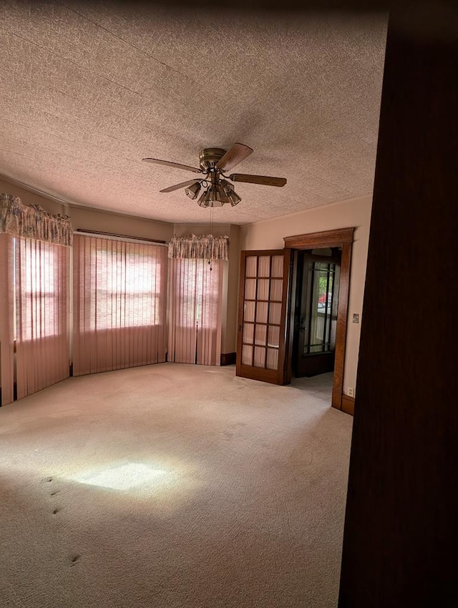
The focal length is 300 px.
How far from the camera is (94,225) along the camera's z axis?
4.55 meters

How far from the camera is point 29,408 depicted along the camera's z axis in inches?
133

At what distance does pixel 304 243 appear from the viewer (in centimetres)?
422

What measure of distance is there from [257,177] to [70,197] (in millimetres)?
2882

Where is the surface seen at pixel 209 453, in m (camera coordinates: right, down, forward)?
(-0.17, 1.30, 2.61)

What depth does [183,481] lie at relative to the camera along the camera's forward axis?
7.35 ft

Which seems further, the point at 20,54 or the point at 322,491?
the point at 322,491

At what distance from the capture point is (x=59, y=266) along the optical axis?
4.12m

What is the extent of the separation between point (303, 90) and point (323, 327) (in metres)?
4.30

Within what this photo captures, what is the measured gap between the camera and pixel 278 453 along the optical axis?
8.77 feet

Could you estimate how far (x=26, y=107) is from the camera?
191cm

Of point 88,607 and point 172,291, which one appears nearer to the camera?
point 88,607

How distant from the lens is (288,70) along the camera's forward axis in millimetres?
1489

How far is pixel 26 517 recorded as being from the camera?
185 cm

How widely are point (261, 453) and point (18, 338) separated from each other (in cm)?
300

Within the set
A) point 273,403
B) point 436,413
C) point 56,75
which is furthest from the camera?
point 273,403

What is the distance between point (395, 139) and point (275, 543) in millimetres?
2053

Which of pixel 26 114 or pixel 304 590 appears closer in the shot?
pixel 304 590

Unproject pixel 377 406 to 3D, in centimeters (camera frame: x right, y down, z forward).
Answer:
(29, 20, 60)

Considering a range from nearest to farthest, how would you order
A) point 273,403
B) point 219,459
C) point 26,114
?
point 26,114 < point 219,459 < point 273,403

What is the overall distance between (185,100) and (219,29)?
54 centimetres

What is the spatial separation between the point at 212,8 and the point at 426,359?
142 cm

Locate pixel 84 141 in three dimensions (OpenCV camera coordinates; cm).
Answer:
(-113, -127, 235)
